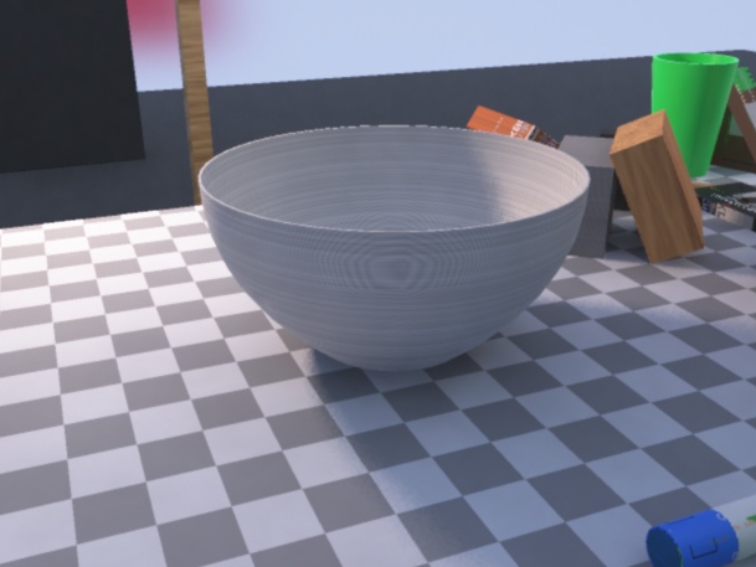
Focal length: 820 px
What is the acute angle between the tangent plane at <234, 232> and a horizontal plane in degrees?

85

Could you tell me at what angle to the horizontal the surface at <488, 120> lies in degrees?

56

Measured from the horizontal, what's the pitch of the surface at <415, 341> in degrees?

53

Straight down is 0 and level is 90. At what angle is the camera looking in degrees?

67

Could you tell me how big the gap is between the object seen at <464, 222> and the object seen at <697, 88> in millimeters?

285

